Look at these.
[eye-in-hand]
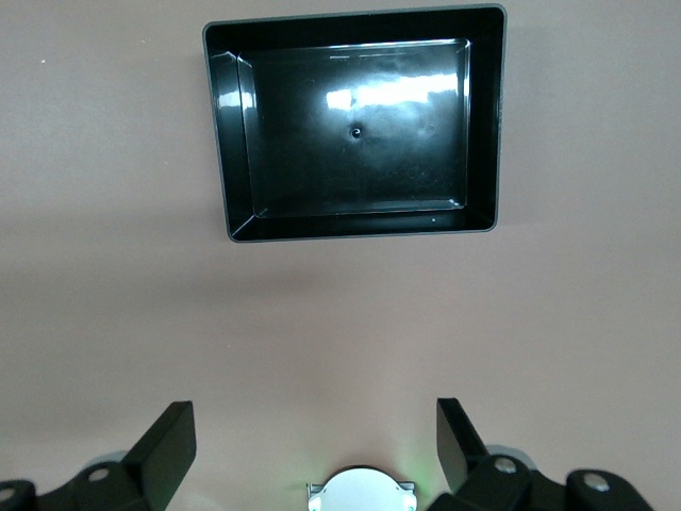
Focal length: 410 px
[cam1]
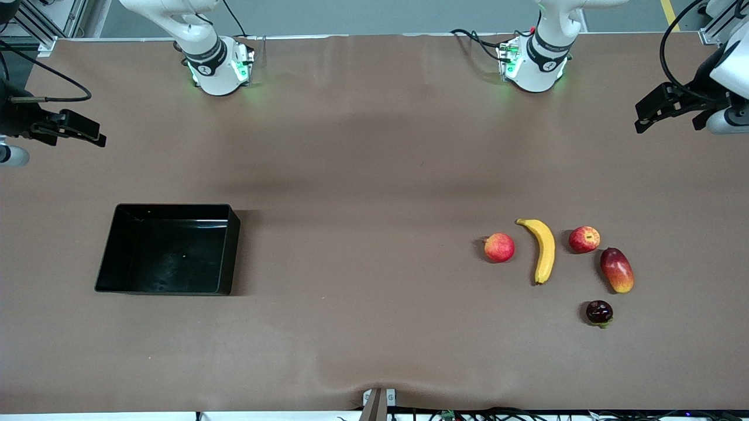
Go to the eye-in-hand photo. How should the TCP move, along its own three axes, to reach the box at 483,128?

18.5 cm right, 17.7 cm up, 35.8 cm forward

